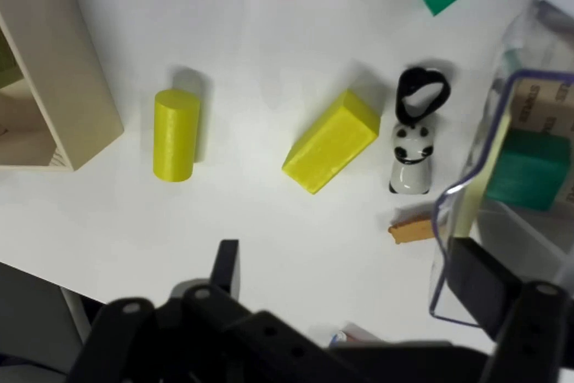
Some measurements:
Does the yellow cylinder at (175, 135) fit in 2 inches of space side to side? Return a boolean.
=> true
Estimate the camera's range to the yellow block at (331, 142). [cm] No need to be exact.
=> 25 centimetres
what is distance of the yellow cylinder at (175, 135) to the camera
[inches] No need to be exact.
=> 11 inches
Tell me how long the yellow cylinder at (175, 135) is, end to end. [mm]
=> 68 millimetres
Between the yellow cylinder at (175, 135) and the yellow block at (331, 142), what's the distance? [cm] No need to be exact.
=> 11 centimetres
